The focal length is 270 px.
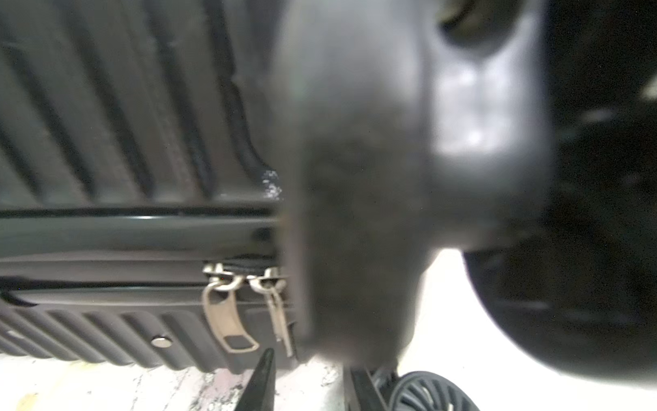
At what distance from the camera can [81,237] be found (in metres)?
0.083

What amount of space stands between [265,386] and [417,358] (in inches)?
5.54

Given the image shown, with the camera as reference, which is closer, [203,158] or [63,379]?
[203,158]

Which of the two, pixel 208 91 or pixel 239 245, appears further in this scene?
pixel 239 245

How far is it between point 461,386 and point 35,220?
22.1cm

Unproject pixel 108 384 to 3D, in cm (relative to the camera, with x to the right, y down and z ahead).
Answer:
(-14.6, 11.2, 17.0)

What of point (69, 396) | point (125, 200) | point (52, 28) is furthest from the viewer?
point (69, 396)

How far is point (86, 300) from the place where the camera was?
10.9 cm

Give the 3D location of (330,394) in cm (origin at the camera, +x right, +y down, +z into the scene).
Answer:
(0.0, 10.8, 16.6)

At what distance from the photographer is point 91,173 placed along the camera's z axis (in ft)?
0.248

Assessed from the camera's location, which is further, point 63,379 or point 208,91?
point 63,379

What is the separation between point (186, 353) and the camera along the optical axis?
137 millimetres

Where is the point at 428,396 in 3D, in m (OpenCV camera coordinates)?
(0.048, 0.086, 0.133)

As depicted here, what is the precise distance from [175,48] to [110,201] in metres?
0.051

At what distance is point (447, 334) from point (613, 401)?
0.283ft

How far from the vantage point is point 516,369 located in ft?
0.580

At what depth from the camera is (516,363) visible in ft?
0.589

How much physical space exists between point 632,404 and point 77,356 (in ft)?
1.042

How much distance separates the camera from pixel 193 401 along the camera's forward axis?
163 mm

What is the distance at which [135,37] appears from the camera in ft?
0.189

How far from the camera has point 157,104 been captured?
65 mm

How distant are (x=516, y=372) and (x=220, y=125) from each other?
0.213 m

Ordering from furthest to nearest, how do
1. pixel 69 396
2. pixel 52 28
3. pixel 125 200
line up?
pixel 69 396
pixel 125 200
pixel 52 28
